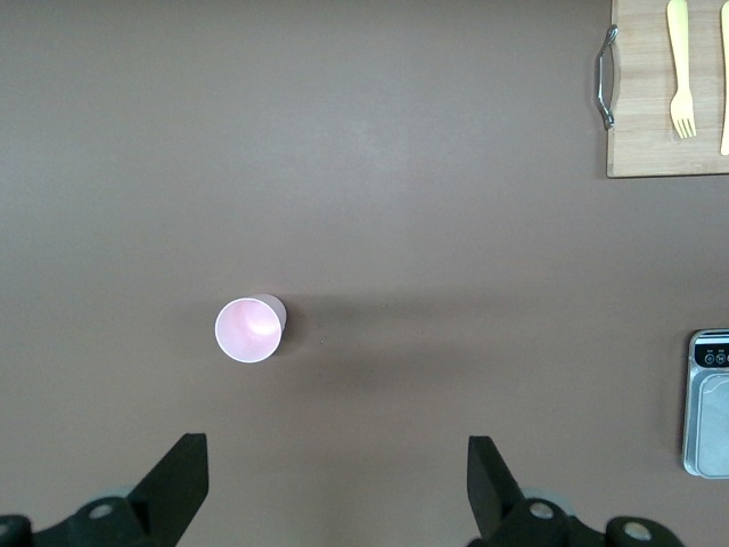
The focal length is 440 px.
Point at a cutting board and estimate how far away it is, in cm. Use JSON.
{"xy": [644, 143], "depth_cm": 54.7}
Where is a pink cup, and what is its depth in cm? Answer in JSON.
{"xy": [248, 325], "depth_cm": 59.0}
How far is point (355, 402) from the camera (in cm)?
60.7
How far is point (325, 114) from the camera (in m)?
0.549
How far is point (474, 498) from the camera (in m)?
0.141
